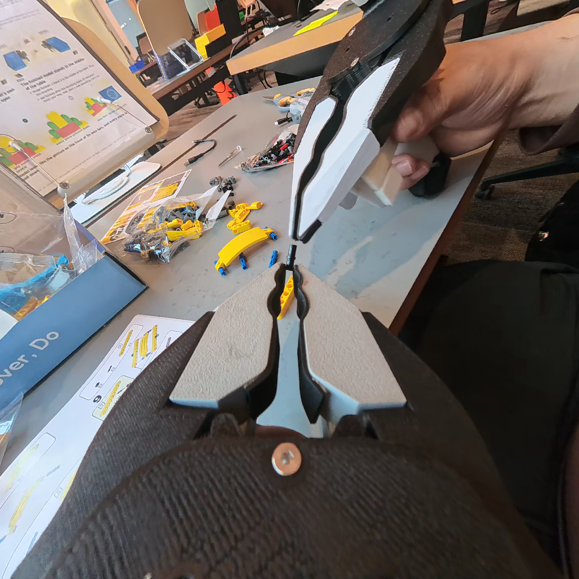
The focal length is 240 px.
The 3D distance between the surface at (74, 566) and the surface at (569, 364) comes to 28cm.
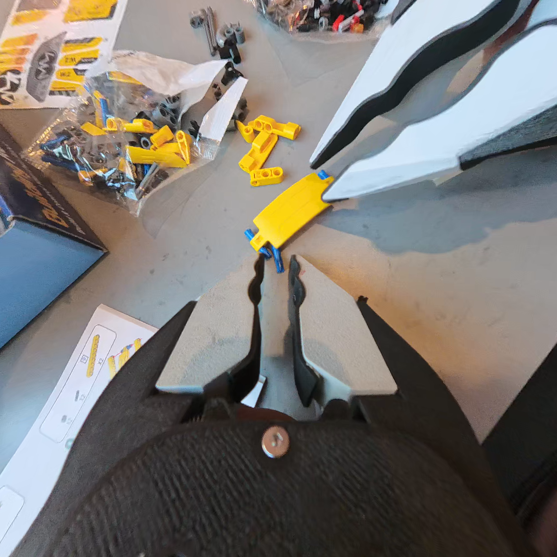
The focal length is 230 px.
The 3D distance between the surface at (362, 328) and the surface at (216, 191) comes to 14cm.
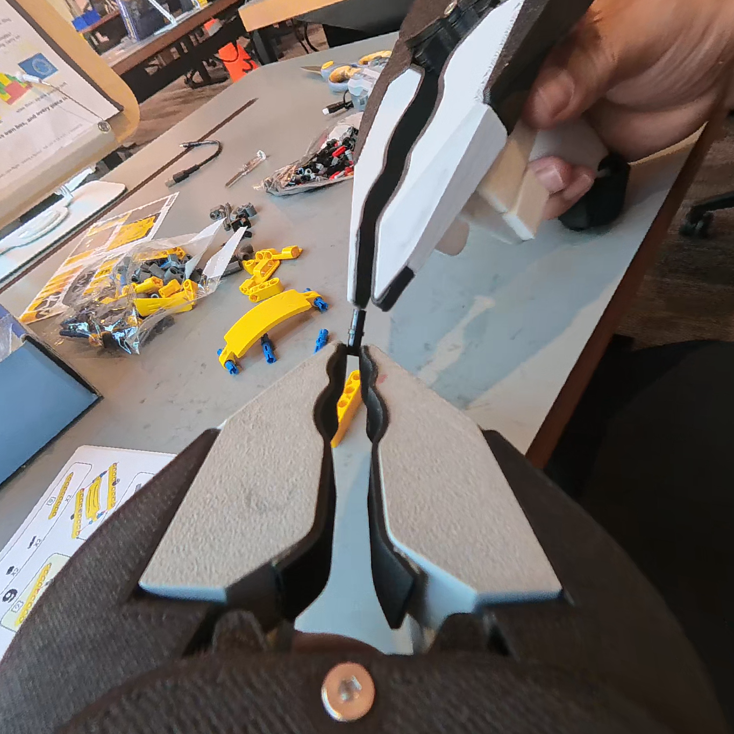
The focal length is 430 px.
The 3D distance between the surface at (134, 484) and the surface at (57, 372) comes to 9cm.
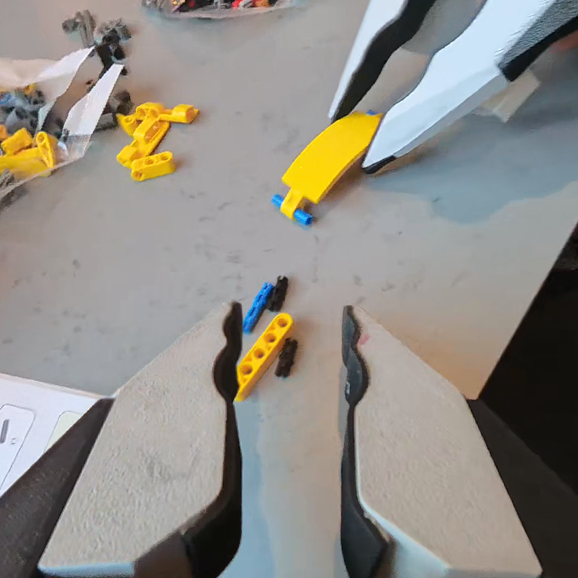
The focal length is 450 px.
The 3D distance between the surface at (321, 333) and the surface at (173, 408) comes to 10cm.
